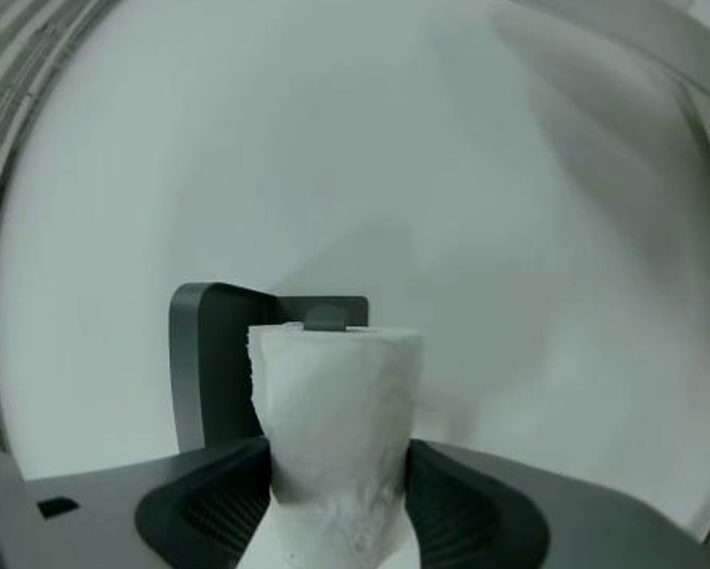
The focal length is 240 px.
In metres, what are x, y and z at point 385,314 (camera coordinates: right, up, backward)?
(0.024, -0.023, -0.185)

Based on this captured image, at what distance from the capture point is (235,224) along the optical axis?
0.209m

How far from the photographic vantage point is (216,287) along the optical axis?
0.115 meters

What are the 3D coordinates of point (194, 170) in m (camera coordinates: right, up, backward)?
(-0.173, 0.132, -0.223)

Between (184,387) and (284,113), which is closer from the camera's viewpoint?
(184,387)

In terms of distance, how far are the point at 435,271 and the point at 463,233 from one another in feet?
0.128

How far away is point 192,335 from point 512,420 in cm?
24.5

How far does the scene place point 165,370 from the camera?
0.652ft

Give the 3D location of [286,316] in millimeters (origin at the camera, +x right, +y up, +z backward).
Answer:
(-55, -25, -186)

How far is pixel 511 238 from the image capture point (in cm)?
18.2

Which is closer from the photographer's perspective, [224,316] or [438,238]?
[224,316]

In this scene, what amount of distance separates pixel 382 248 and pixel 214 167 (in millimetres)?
195

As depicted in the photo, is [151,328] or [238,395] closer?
[238,395]

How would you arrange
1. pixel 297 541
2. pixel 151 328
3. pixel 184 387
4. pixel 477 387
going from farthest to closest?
pixel 151 328
pixel 477 387
pixel 184 387
pixel 297 541

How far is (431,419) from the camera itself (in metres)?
0.173

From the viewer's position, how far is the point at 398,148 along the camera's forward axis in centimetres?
19.8

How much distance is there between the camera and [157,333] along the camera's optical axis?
205mm

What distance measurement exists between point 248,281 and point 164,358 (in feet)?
0.441

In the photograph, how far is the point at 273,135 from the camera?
214mm

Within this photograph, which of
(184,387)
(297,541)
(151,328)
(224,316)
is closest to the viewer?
(297,541)

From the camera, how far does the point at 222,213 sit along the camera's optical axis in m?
0.212

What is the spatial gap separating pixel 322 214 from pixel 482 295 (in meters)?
0.146

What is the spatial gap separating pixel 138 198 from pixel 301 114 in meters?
0.224
